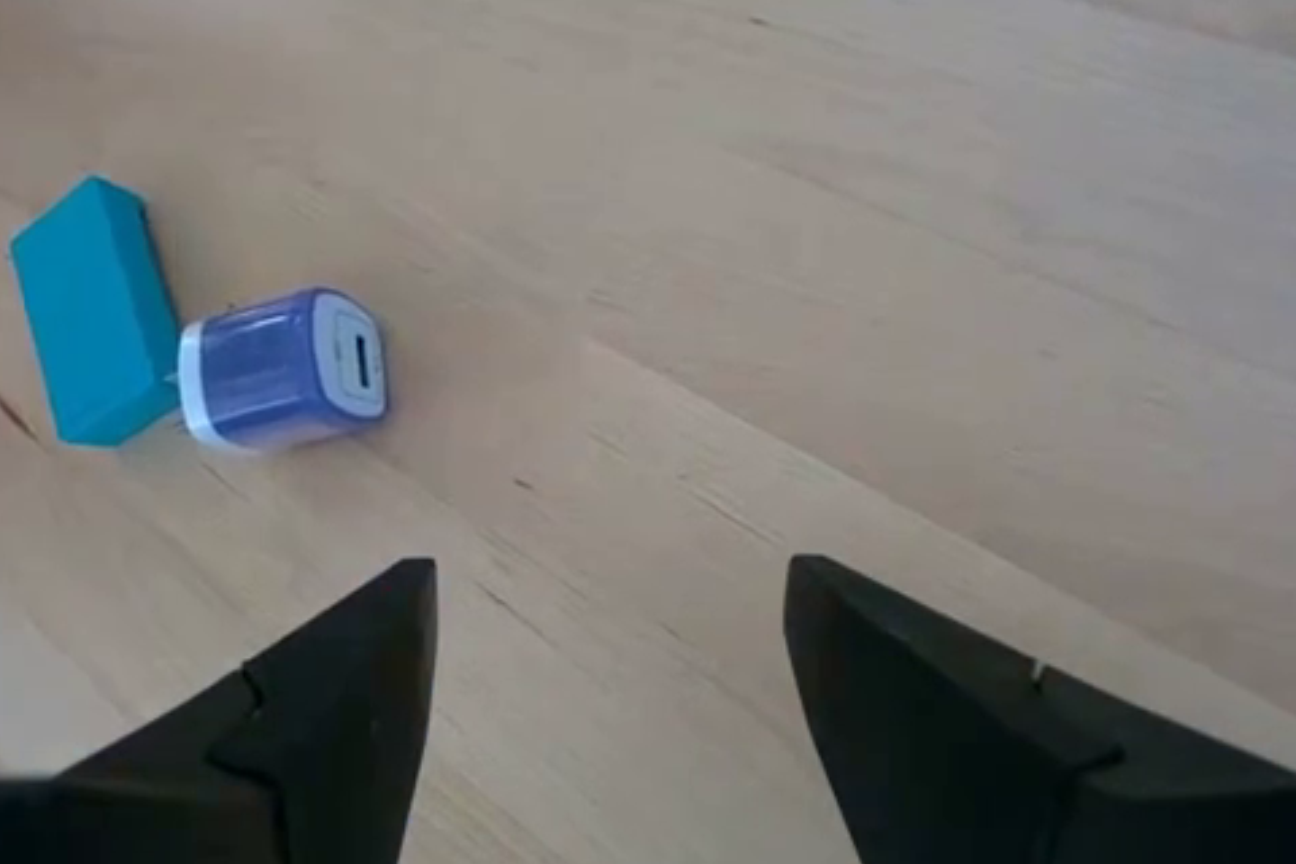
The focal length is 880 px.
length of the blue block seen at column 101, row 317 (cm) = 6.6
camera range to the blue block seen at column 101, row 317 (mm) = 221
